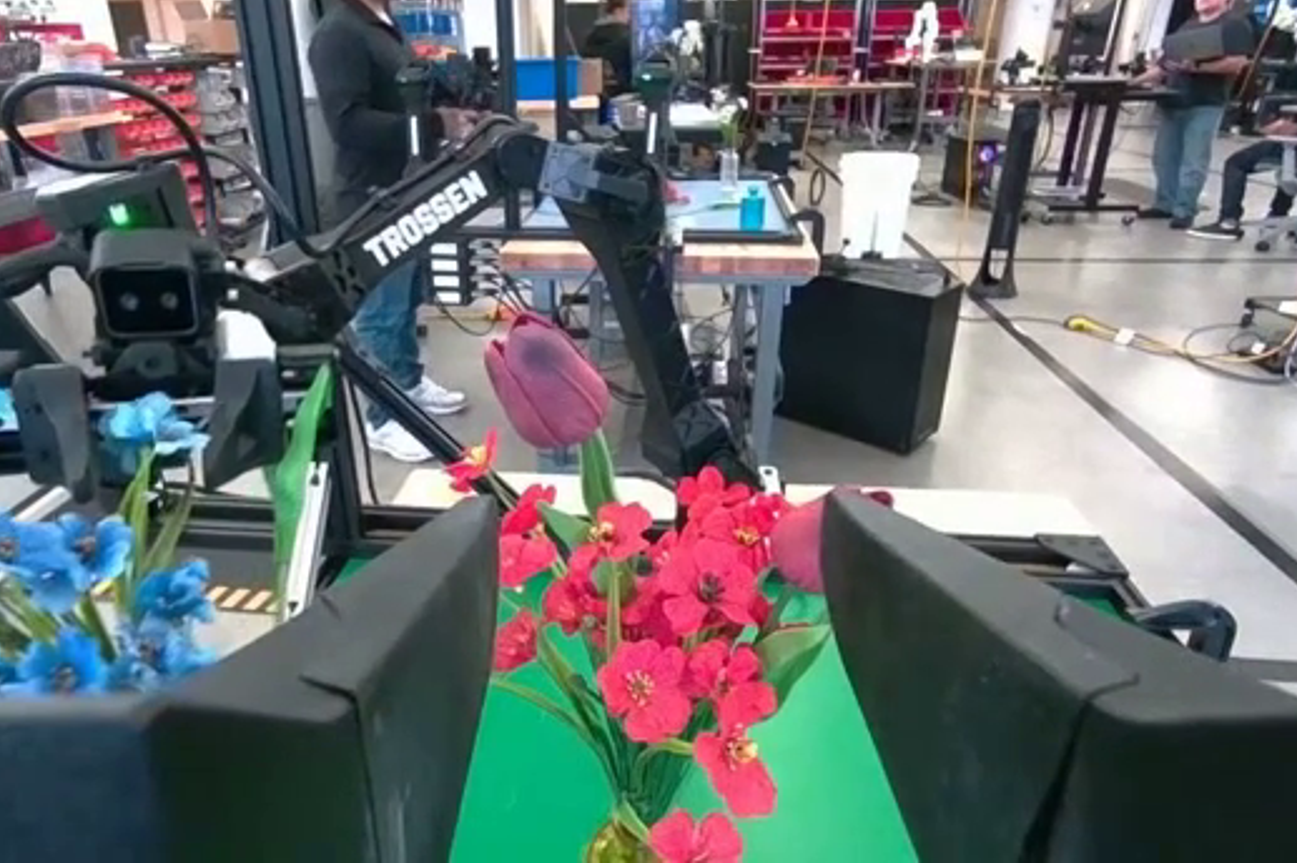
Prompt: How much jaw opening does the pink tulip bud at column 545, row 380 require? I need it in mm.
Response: My estimate is 30 millimeters.

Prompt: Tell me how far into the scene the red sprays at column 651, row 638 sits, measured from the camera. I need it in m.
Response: 0.29 meters from the camera.

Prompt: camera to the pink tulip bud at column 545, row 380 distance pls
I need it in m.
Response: Roughly 0.26 meters from the viewpoint.

